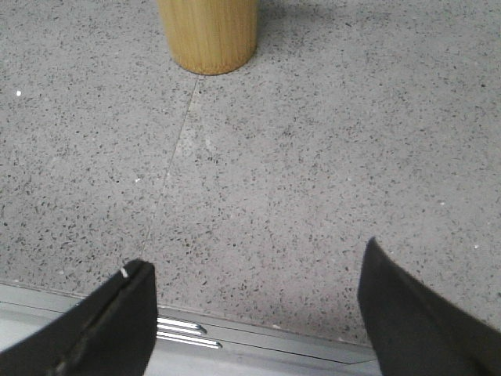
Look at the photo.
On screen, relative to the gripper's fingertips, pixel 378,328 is lower.
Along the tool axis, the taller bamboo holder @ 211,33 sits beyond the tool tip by 22 cm.
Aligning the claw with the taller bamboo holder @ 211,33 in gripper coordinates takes 3 cm left and 7 cm up.
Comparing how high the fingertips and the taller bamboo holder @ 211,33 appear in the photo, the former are lower.
